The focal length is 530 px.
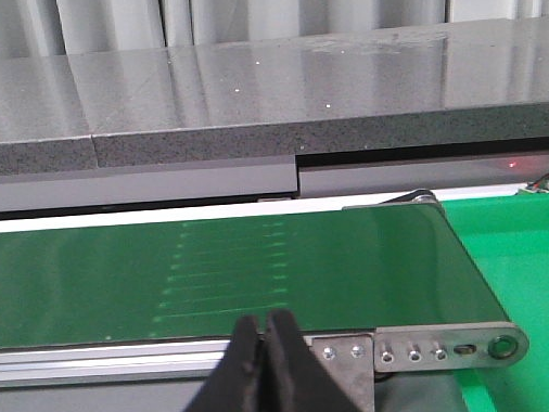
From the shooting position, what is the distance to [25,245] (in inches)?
16.31

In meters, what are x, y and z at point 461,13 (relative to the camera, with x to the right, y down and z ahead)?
(0.389, -0.401, 1.135)

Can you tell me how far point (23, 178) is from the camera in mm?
613

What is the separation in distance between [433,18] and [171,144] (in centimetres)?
80.3

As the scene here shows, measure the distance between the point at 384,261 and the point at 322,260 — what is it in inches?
1.60

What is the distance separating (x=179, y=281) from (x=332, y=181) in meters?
0.305

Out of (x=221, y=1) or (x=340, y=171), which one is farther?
(x=221, y=1)

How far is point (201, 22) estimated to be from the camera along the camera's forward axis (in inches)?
46.03

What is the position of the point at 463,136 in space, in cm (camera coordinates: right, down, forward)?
(20.2, -7.5, 57.9)

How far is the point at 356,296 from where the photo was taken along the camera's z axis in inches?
12.76

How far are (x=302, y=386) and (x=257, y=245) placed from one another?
1.008ft

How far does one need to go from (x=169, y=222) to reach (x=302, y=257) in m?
0.123

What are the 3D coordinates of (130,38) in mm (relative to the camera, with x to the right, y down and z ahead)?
(-321, -374, 1191)

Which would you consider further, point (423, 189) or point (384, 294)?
point (423, 189)

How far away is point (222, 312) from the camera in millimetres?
319

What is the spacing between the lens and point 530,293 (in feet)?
1.386

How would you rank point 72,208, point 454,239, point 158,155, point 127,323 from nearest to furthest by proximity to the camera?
point 127,323
point 454,239
point 158,155
point 72,208

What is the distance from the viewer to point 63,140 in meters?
0.579

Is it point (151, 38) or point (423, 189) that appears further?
point (151, 38)

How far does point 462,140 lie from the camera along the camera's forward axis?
1.905 feet

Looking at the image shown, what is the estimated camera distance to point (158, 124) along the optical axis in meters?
0.605

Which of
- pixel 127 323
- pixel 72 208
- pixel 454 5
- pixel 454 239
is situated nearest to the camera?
pixel 127 323

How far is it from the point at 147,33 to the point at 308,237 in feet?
3.069
